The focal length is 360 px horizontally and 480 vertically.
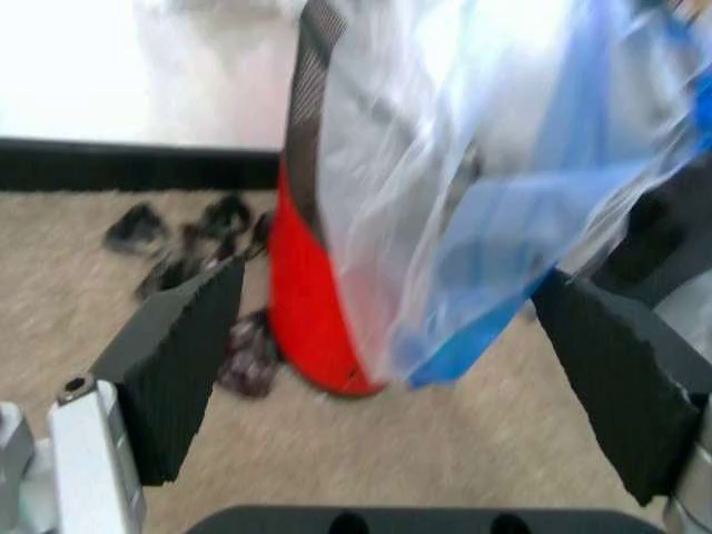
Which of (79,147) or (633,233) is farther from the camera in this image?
(633,233)

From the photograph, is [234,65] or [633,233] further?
[633,233]

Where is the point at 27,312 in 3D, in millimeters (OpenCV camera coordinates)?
(-306, 29, 334)

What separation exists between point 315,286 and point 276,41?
0.710 ft

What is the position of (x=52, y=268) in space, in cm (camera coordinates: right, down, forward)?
(-30.4, -0.1, 35.9)

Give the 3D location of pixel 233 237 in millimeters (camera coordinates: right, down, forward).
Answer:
(-154, -31, 456)

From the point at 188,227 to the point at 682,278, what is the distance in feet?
2.89

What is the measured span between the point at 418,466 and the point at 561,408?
302 millimetres

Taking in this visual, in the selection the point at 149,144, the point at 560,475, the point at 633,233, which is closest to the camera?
the point at 149,144

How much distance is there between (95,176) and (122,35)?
0.13 meters

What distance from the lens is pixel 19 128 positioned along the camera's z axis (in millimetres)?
350

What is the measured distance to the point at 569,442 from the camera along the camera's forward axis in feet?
1.85

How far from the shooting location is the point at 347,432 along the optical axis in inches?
16.61

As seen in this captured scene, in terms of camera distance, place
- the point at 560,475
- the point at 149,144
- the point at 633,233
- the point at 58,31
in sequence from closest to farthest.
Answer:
the point at 58,31 → the point at 149,144 → the point at 560,475 → the point at 633,233

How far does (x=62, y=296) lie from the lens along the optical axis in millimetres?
351

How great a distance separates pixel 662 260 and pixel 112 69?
3.039ft

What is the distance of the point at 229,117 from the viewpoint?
1.411ft

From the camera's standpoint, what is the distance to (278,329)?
40.0 cm

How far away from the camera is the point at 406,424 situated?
1.509ft

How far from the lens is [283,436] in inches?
15.35

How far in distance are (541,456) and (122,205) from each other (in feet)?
2.03

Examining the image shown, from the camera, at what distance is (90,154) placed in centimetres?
38.5

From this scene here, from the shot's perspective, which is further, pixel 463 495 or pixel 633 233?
pixel 633 233
